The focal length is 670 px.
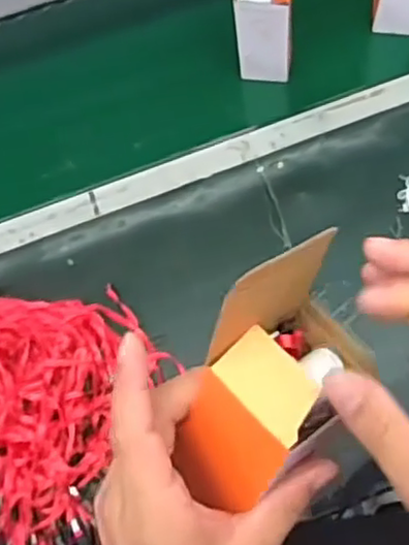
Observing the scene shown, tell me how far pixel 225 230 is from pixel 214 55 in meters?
0.269

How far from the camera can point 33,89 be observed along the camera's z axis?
101.3cm

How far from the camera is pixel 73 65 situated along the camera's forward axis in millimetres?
996

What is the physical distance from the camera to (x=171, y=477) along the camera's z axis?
34.2 cm

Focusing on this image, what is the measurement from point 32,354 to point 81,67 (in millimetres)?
441

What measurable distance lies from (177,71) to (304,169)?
0.859 feet

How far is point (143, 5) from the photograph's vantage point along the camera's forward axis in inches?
36.81

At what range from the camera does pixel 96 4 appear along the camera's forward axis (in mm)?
951

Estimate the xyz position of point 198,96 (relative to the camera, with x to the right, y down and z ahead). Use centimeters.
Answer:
(-0.8, -25.9, 95.5)

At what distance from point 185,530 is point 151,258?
0.527 metres

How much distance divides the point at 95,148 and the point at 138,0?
235mm

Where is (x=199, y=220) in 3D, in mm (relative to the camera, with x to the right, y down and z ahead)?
(-4, -69, 839)

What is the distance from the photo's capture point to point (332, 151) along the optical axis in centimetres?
84.3

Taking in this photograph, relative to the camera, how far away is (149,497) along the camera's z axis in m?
0.334

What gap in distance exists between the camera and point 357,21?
0.919m

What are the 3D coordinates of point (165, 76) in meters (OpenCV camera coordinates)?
(-0.057, -0.292, 0.967)

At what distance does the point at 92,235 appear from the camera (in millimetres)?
843
